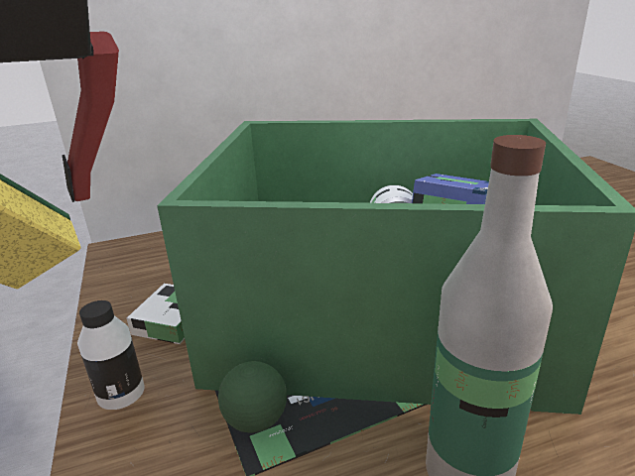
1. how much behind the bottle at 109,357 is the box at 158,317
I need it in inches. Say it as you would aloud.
Five inches.
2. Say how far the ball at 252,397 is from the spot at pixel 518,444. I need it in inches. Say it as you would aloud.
Nine inches.
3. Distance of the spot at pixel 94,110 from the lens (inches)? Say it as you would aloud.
Eleven inches.
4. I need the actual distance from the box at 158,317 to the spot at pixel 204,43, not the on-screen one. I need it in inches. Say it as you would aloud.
Twenty-one inches.
